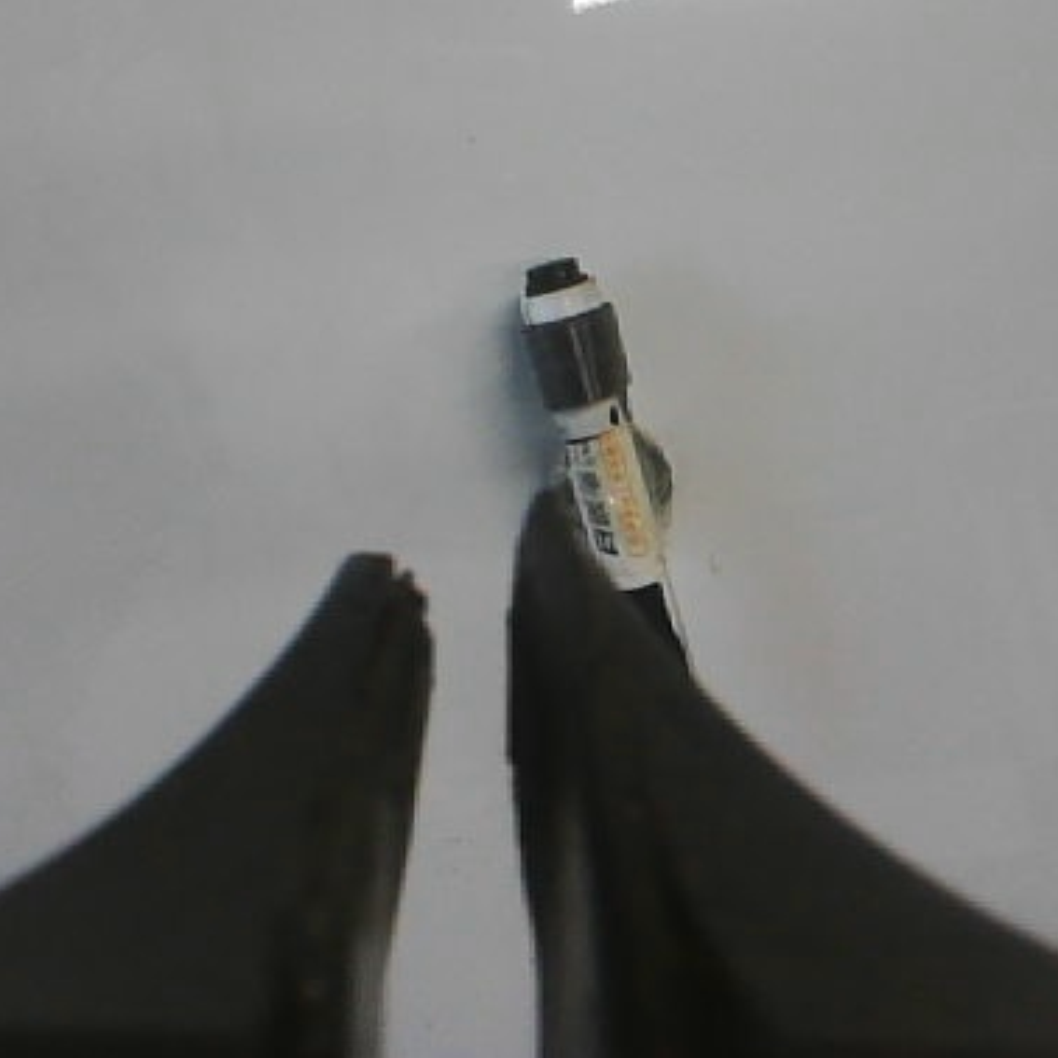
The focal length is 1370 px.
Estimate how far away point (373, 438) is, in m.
0.349
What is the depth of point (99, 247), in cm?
34.1
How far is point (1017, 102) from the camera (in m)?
0.332
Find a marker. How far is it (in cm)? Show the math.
Location: (617, 468)
Edge pixels: (546, 261), (675, 646)
Span in pixels = √((675 − 546)² + (646 − 261)²) = 406 px
Actual span ≈ 9.9 cm
Distance from the camera = focal length × actual span ÷ span in pixels = 1370 × 9.9 ÷ 406 = 33.4 cm
